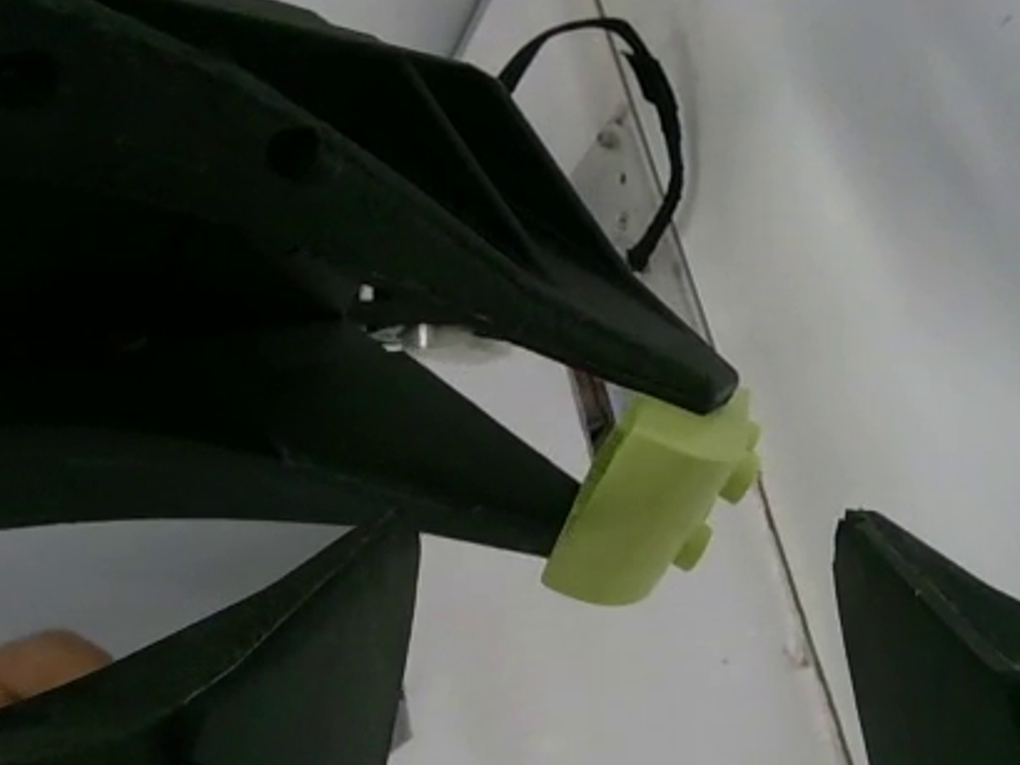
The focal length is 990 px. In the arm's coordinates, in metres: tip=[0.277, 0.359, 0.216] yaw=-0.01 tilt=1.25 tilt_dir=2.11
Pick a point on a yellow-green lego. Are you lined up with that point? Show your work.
Yellow-green lego: pixel (644, 502)
Where the gripper would land, going straight down: (693, 522)
Offset right in the image ~ -0.005 m
Offset up in the image ~ 0.003 m
Image right, in the arm's axes = (cos(yaw), sin(yaw)) = (cos(-0.01), sin(-0.01)) = (1.000, -0.010)
Image up, in the arm's axes = (-sin(yaw), cos(yaw)) = (0.010, 1.000)
Move = offset right * image right + offset up * image up = -0.005 * (1.000, -0.010) + 0.003 * (0.010, 1.000) = (-0.005, 0.003) m
New position = tip + move = (0.277, 0.359) + (-0.005, 0.003) = (0.272, 0.362) m
Distance to move = sqrt((-0.005)**2 + 0.003**2) = 0.006 m
Lined up (within 0.02 m)? 0.006 < 0.02, so yes
